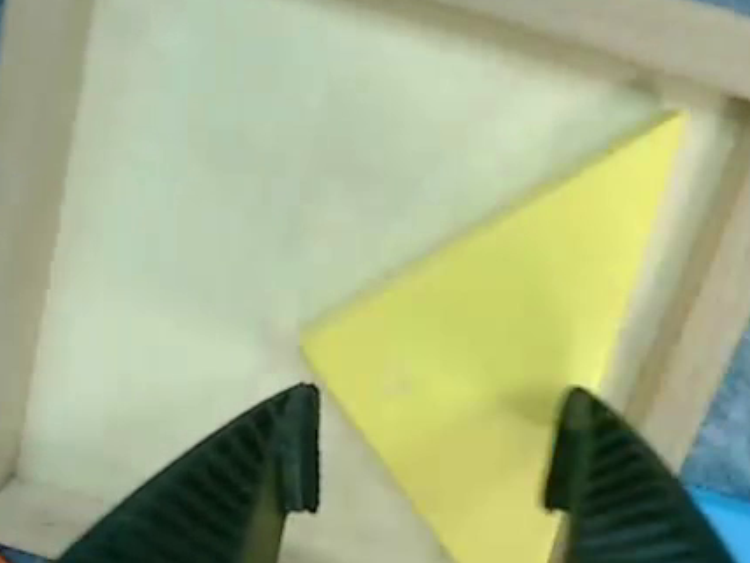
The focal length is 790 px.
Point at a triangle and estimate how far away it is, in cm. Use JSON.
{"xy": [496, 349], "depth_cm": 13.1}
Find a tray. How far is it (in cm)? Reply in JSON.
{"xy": [20, 192], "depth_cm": 12.8}
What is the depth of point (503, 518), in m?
0.14
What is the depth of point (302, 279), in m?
0.13
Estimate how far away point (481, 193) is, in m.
0.13
